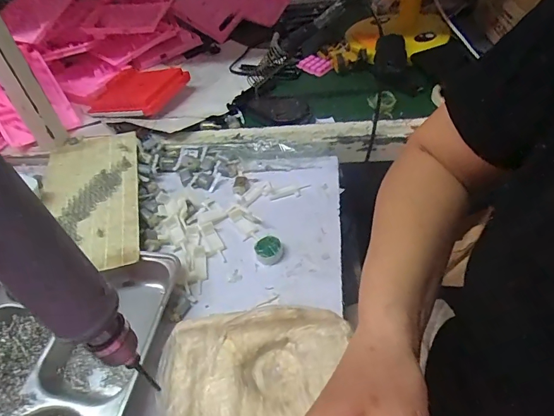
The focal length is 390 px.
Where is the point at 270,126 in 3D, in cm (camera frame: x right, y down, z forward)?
(-1.1, -13.1, 62.9)

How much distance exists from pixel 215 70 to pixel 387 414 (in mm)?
747

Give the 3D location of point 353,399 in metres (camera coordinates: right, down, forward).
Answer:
(0.045, 0.113, 0.233)

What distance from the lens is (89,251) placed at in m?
0.451

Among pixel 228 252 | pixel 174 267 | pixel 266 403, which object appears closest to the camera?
pixel 266 403

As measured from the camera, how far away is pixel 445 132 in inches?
14.38

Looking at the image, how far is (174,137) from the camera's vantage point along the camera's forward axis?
2.045 feet

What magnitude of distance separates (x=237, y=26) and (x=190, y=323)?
740 mm

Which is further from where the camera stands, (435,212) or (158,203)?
(158,203)

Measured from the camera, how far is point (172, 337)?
38.4 centimetres

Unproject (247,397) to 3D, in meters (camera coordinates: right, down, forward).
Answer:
(-0.026, 0.167, 0.345)

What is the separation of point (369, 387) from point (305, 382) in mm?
130

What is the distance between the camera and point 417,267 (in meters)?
0.312

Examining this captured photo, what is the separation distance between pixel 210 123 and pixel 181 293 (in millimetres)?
316

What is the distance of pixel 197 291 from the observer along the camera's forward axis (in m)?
0.447

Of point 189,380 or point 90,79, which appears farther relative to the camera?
point 90,79

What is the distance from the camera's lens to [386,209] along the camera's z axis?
373 millimetres

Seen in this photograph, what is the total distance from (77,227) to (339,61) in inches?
20.65

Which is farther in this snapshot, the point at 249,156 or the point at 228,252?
the point at 249,156

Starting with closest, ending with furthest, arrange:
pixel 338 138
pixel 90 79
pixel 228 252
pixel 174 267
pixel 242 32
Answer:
pixel 174 267, pixel 228 252, pixel 338 138, pixel 90 79, pixel 242 32

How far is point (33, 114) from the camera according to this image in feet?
1.962

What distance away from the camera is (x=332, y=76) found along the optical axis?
74.1cm

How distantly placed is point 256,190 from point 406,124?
0.246 meters
